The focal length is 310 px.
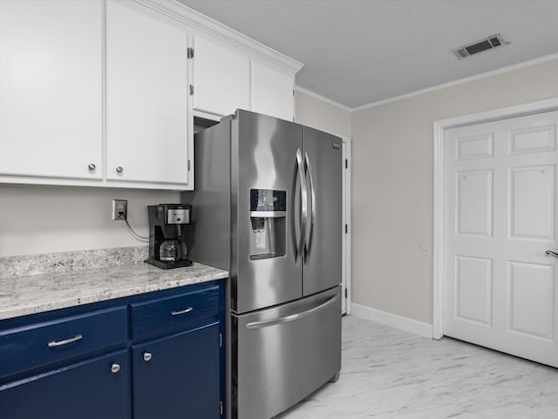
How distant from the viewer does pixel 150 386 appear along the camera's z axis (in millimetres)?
1492

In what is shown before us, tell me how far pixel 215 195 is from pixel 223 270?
0.45 meters

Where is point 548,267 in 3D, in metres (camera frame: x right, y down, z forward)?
(2.22, 0.48, 2.55)

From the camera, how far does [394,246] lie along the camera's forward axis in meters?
3.45

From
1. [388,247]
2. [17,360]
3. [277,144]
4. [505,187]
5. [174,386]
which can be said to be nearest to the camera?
[17,360]

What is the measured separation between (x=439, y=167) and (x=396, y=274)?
1.23m

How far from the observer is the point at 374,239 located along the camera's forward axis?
3623 millimetres

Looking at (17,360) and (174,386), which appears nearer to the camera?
(17,360)

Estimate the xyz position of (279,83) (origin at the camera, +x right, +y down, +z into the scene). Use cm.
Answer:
(0, -100, 246)

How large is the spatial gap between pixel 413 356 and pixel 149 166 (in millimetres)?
2691

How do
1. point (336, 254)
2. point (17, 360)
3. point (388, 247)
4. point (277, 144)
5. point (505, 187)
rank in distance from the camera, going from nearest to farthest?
point (17, 360) → point (277, 144) → point (336, 254) → point (505, 187) → point (388, 247)

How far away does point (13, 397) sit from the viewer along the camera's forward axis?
1.15 metres

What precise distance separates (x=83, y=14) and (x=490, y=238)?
346cm

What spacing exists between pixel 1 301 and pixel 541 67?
3.81 m

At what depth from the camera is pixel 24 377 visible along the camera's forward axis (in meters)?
1.18

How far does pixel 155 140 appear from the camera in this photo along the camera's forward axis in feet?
5.99

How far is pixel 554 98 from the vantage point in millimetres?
2455

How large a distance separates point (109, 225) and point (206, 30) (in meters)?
1.41

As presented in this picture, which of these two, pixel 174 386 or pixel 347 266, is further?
pixel 347 266

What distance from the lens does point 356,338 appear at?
3.15 meters

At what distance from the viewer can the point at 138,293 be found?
1455 millimetres

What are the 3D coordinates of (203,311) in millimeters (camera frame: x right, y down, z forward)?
(-409, 553, 1675)
